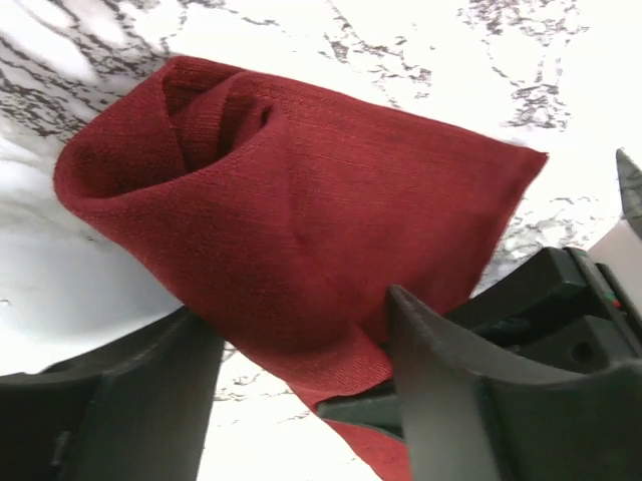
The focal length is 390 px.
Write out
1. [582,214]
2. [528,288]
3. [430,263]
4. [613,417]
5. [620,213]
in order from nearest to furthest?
1. [613,417]
2. [528,288]
3. [430,263]
4. [582,214]
5. [620,213]

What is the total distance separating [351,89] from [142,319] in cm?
11.1

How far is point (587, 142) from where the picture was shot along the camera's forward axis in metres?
0.245

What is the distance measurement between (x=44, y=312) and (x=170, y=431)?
6.2 cm

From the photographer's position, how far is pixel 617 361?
0.409 feet

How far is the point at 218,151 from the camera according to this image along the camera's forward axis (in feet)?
0.375

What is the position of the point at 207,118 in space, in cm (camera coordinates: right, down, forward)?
(-3.2, -3.5, 10.8)

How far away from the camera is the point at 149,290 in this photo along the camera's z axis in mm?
136

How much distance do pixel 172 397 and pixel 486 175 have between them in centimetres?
17.9

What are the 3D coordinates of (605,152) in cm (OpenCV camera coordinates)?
(19.2, -6.3, 26.5)

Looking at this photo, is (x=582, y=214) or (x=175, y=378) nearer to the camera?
(x=175, y=378)

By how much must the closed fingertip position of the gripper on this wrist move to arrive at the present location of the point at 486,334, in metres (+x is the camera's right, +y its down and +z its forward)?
(0.076, 0.019, 0.018)

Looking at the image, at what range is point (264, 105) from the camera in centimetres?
11.8

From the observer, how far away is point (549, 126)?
214 mm

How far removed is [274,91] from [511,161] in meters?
0.146

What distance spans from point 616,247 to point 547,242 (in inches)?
4.65

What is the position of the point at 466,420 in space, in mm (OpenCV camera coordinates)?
(25, 31, 68)

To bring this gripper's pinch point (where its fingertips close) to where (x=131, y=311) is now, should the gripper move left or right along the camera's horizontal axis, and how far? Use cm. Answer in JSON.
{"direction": "left", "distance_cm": 6.0}

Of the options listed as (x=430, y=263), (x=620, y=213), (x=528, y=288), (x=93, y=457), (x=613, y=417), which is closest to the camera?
(x=613, y=417)

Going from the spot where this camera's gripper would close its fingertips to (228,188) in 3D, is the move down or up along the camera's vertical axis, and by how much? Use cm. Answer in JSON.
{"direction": "up", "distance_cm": 3.3}

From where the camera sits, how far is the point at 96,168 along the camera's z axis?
99 millimetres

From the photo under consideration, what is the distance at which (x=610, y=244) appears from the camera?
346 mm

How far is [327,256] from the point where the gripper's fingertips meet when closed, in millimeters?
22

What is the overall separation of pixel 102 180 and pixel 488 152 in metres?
0.171

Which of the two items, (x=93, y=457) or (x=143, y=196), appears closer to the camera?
(x=93, y=457)

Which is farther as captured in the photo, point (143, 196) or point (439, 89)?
point (439, 89)

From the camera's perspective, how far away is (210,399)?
4.91 inches
